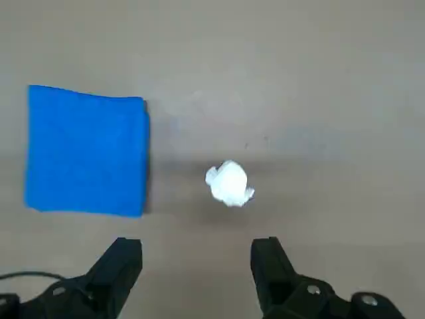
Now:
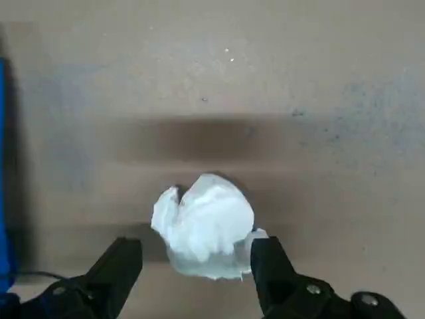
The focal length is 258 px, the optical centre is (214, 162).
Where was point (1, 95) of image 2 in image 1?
[148, 128]
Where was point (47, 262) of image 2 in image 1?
[156, 200]
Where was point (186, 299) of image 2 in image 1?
[217, 219]
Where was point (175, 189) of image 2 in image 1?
[215, 167]
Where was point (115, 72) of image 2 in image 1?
[193, 120]
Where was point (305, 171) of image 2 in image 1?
[269, 161]
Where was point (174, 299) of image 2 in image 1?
[211, 219]
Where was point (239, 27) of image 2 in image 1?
[242, 104]
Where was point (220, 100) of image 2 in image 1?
[234, 132]
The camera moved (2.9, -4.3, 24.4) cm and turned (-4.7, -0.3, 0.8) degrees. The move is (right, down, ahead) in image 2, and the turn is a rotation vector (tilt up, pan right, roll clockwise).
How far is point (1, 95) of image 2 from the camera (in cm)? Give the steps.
Same point in image 1: (148, 128)
Lens distortion: small
Corrected for the turn = (148, 128) rotated by (4.7, 0.3, -0.8) degrees = (148, 107)
Parallax in x = 148 − 1 = 147 px
Pixels from centre = 148 − 214 = -66 px
Depth = (focal length × move right − pixels from centre × move ahead) / parallax = (258 × 2.9 − (-66) × 24.4) / 147 = (748.2 − (-1610.4)) / 147 = 2358.6 / 147 = 16.0 cm
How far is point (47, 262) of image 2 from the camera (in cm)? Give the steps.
Same point in image 1: (156, 200)
Lens distortion: small
Corrected for the turn = (156, 200) rotated by (4.7, 0.3, -0.8) degrees = (158, 179)
Parallax in x = 158 − 47 = 111 px
Pixels from centre = 158 − 214 = -56 px
Depth = (focal length × move right − pixels from centre × move ahead) / parallax = (258 × 2.9 − (-56) × 24.4) / 111 = (748.2 − (-1366.4)) / 111 = 2114.6 / 111 = 19.1 cm
